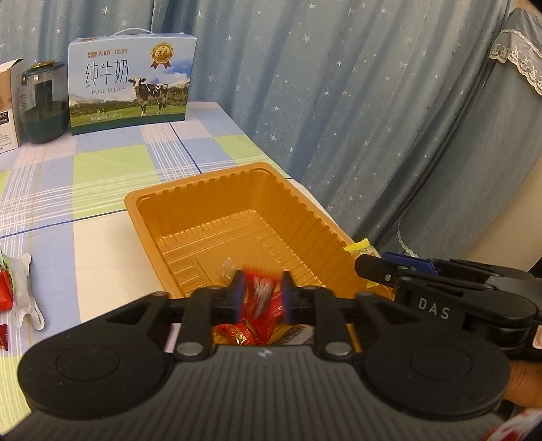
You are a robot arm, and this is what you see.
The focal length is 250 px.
Nearer to camera: point (x=185, y=45), or point (x=67, y=267)?
Answer:
point (x=67, y=267)
Between point (x=262, y=206) and point (x=235, y=142), which is further from where the shot was taken?
Answer:
point (x=235, y=142)
Compute the depth of point (x=311, y=209) in camera coordinates. In centimetres, please. Say it as you would aloud.
Answer:
thirty-three centimetres
Tell me the distance from the viewpoint to point (x=159, y=41). In centimetres, please. Say it as you would aloud.
Answer:
thirty-nine centimetres
Find out if point (x=319, y=229) is farther than 68 centimetres from the camera
Answer:
no
